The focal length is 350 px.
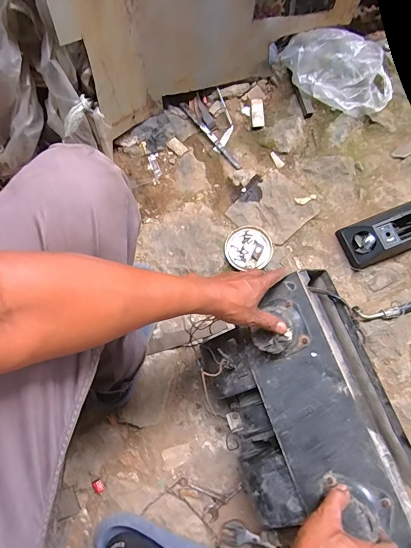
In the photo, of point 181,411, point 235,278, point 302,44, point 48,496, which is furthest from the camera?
point 302,44

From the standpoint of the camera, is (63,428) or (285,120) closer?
(63,428)

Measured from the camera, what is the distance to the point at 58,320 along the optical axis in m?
0.268

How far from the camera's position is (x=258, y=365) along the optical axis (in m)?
0.555

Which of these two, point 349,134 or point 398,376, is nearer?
point 398,376

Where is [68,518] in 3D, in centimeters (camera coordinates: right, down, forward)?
(-26.4, 47.2, 66.7)

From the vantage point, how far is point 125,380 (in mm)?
605

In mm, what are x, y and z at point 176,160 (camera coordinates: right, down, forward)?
(-70, -274, 836)

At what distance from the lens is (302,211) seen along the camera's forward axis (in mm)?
809

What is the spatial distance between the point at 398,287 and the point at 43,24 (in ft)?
2.827

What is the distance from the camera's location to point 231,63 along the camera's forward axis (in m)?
0.812

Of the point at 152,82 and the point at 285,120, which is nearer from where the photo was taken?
the point at 152,82

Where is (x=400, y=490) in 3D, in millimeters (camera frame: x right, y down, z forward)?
(252, 280, 447)

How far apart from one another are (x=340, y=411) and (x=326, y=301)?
7.25 inches

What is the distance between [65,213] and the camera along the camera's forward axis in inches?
12.14

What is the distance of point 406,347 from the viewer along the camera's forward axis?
0.761 metres

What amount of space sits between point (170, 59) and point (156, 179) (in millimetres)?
256

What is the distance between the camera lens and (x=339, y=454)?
1.590ft

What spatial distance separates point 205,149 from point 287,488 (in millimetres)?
719

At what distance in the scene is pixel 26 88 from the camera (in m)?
0.628

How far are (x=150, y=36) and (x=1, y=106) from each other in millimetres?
322

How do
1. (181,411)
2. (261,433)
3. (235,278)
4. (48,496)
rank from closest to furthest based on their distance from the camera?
(48,496) → (235,278) → (261,433) → (181,411)
